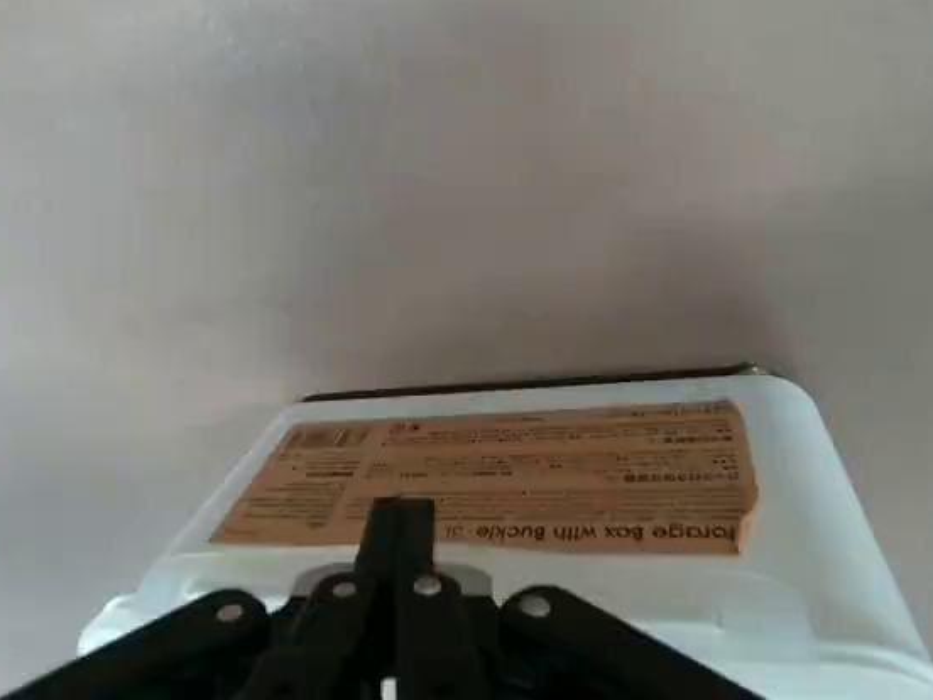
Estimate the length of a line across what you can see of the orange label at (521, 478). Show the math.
Actual size ≈ 15.1 cm
Edges: (256, 478), (754, 478)
Apparent size = 754 − 256 = 498 px
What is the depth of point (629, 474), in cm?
17.8
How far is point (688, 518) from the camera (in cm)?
15.9
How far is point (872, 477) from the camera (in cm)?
22.0
